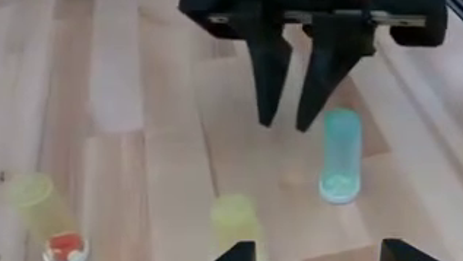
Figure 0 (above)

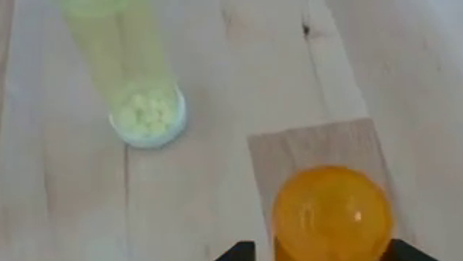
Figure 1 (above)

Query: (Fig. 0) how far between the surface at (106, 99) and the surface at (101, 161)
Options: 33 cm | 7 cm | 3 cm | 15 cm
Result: 7 cm
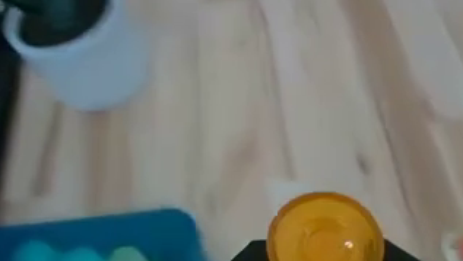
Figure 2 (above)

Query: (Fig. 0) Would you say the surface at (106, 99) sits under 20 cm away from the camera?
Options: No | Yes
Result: No
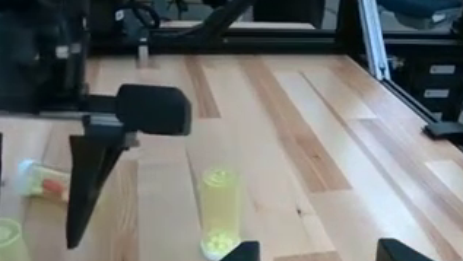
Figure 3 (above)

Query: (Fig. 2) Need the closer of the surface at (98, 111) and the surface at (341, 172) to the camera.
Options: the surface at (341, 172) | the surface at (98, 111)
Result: the surface at (341, 172)
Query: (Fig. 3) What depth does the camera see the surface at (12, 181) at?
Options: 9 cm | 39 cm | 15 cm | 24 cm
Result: 39 cm
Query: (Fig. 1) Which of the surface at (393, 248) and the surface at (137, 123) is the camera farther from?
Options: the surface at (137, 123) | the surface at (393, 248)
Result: the surface at (137, 123)
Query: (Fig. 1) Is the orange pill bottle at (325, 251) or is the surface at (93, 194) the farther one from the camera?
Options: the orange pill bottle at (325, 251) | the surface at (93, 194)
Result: the surface at (93, 194)
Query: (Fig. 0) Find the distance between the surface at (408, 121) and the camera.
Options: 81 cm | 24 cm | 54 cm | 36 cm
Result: 36 cm
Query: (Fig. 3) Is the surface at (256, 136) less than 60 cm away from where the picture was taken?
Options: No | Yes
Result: Yes
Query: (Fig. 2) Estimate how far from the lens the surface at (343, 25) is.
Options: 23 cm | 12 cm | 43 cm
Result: 43 cm
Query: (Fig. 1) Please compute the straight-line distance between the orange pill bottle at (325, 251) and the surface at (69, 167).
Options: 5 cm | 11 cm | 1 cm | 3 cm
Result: 11 cm
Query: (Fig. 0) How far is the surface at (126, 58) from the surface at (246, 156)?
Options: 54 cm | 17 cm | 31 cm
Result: 17 cm
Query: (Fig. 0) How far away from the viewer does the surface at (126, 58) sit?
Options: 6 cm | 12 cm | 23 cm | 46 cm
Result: 46 cm
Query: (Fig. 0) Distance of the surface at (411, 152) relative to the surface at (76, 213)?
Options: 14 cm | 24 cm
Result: 24 cm
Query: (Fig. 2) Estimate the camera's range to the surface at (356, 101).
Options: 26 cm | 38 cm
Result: 38 cm
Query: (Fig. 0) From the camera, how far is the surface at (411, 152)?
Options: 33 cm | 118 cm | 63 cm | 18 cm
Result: 33 cm
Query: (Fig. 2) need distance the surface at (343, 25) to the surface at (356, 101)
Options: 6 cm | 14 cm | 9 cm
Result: 9 cm
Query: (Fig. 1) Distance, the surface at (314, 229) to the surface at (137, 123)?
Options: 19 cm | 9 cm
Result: 9 cm
